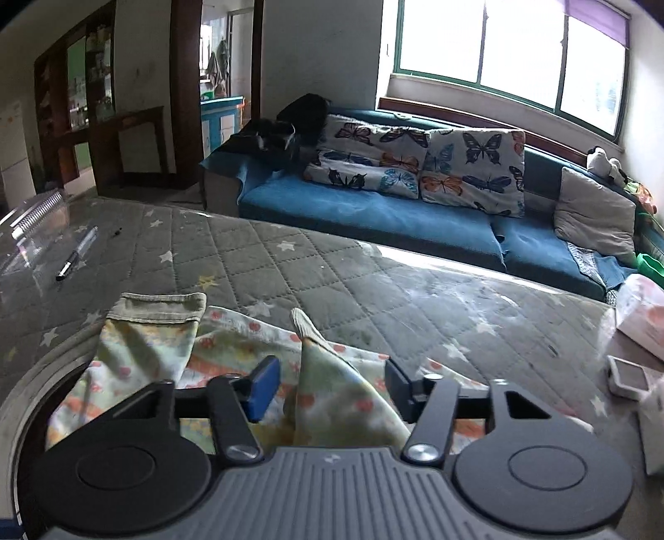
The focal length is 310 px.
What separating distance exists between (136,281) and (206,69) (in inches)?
148.87

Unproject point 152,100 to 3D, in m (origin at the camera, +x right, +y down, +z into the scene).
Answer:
(-1.513, -1.568, 1.906)

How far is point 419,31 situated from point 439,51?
236 millimetres

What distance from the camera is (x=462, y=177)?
1431 millimetres

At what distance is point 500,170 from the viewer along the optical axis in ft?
4.462

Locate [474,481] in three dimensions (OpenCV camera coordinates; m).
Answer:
(0.027, 0.036, 0.045)

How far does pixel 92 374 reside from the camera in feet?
0.606

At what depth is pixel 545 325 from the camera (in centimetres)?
26.8

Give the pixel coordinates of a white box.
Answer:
[639, 312]

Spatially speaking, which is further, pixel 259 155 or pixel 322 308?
pixel 259 155

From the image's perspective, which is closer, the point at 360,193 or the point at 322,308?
the point at 322,308

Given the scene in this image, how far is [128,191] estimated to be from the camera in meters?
2.352

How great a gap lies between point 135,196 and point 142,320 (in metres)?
2.682

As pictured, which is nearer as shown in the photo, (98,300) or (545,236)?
(98,300)

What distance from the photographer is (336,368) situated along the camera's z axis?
164 mm

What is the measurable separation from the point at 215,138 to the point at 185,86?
37.41 inches

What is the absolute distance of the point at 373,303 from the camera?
284 mm

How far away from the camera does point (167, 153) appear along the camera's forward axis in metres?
2.181

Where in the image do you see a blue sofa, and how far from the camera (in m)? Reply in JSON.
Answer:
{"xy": [373, 216], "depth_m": 1.196}
